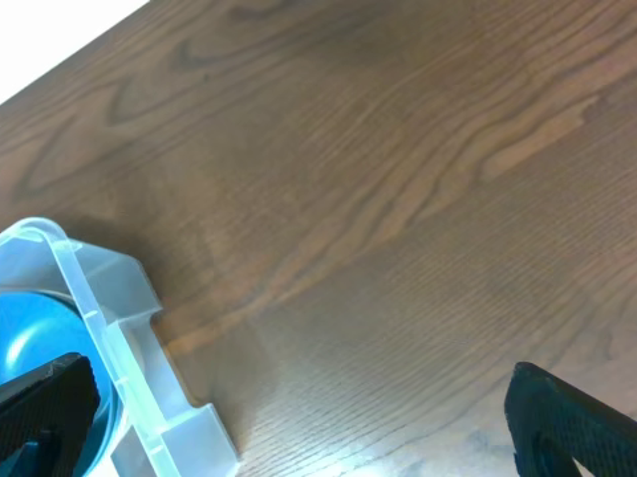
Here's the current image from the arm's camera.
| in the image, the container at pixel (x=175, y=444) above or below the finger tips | below |
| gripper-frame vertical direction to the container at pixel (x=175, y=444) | down |
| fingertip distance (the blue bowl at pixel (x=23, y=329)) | 391 millimetres |
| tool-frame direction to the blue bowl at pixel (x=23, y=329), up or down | down |
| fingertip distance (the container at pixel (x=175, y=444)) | 255 millimetres |
